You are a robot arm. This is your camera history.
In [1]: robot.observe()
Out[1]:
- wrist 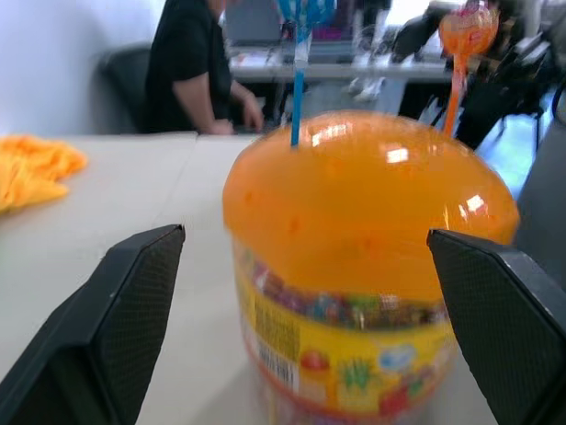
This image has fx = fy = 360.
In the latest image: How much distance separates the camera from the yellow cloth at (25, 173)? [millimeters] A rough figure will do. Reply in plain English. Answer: The range from the camera to the yellow cloth at (25, 173) is 512 millimeters.
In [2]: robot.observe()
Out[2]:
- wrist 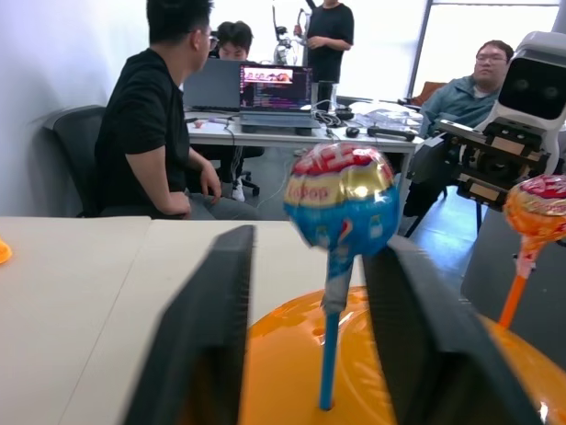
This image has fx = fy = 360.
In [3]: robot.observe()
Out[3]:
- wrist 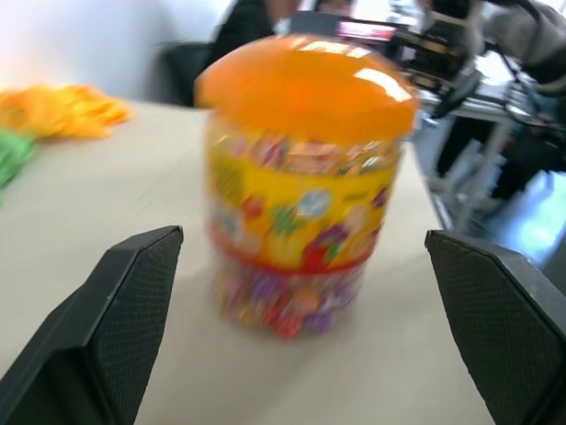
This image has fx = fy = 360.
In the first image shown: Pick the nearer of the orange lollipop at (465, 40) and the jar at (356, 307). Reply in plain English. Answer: Between the orange lollipop at (465, 40) and the jar at (356, 307), the one more in the foreground is the jar.
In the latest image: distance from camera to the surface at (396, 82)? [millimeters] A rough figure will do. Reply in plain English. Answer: Relative to the camera, the surface at (396, 82) sits at a depth of 200 millimeters.
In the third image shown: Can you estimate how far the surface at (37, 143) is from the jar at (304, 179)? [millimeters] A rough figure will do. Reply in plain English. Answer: Straight-line distance, the jar at (304, 179) to the surface at (37, 143): 582 millimeters.
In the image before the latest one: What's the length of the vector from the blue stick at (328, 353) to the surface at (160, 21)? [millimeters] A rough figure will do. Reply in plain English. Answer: A string stretched from the blue stick at (328, 353) to the surface at (160, 21) would measure 1022 millimeters.
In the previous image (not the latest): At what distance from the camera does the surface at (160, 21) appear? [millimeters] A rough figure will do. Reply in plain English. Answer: The range from the camera to the surface at (160, 21) is 913 millimeters.
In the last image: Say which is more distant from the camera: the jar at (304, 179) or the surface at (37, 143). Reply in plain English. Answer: Checking the jar at (304, 179) against the surface at (37, 143), the farther from the camera turns out to be the surface at (37, 143).
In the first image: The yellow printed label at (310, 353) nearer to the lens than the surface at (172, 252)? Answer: no
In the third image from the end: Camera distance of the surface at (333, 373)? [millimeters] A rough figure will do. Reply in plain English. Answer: The surface at (333, 373) has a depth from the camera of 157 millimeters.
